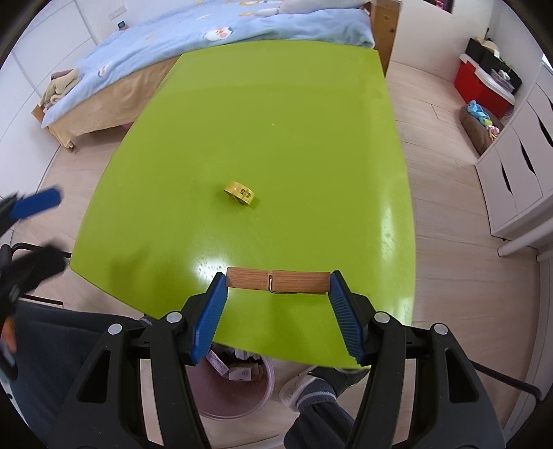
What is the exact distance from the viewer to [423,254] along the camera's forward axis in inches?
21.07

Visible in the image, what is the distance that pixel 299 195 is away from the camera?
0.681ft

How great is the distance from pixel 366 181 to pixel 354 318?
0.558ft

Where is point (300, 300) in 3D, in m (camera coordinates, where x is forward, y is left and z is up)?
(0.171, -0.020, -0.064)

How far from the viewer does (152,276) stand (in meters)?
0.19

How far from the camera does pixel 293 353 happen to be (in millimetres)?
152

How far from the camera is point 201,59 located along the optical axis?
1.203 feet

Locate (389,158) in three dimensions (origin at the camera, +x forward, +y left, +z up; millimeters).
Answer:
(224, -138, 80)

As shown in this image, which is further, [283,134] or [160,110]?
[160,110]

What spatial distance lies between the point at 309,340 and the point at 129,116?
1.00 m

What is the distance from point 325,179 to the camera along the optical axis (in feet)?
0.70

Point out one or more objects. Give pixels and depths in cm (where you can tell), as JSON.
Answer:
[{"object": "yellow tape roll", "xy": [240, 193], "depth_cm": 19.3}, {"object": "wood floor", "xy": [429, 114], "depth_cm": 75.6}, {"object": "blue-quilted bed", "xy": [194, 35]}, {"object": "wooden clothespin", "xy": [278, 282], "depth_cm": 11.8}]

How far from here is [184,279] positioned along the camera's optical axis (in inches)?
7.28

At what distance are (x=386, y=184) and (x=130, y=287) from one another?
11.98 inches

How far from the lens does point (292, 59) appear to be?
1.044 ft

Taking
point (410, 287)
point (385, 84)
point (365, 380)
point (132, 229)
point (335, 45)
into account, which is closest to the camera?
point (410, 287)

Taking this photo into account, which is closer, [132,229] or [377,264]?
[377,264]
